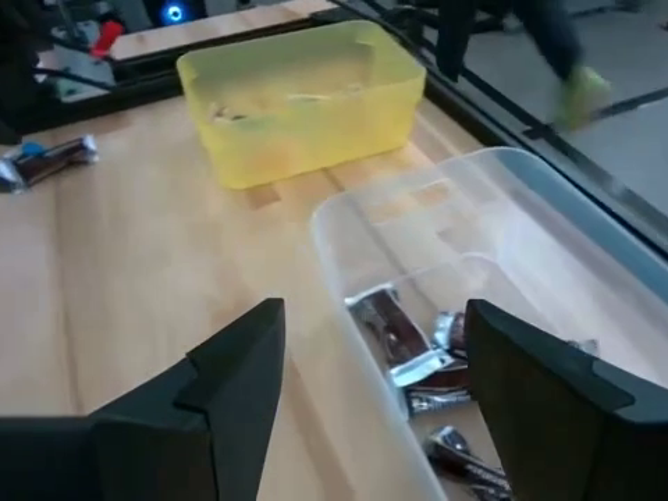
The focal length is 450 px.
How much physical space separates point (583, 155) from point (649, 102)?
21.85 inches

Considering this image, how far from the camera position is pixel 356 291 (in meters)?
0.297

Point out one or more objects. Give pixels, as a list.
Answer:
- yellow basket (305, 98)
- clear basket (568, 251)

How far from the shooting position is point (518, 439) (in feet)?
0.270

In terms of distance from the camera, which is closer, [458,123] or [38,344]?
[38,344]

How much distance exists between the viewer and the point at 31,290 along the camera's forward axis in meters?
0.311

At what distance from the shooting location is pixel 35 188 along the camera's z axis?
38.4 cm

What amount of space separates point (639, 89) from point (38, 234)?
2435 mm

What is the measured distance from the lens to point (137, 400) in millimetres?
61

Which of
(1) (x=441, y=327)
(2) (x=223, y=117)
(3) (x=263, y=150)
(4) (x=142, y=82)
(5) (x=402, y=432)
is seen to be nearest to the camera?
(5) (x=402, y=432)

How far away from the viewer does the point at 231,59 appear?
408 mm

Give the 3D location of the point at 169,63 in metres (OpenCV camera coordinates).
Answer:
(-0.180, -0.204, 0.495)

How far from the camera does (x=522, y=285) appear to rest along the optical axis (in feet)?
0.970

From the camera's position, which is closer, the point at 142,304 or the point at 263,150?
the point at 142,304

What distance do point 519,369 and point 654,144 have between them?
2.141 metres

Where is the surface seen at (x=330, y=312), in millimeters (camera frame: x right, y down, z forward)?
(-2, 39, 289)

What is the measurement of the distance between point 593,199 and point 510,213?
58mm

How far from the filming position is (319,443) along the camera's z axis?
0.235m
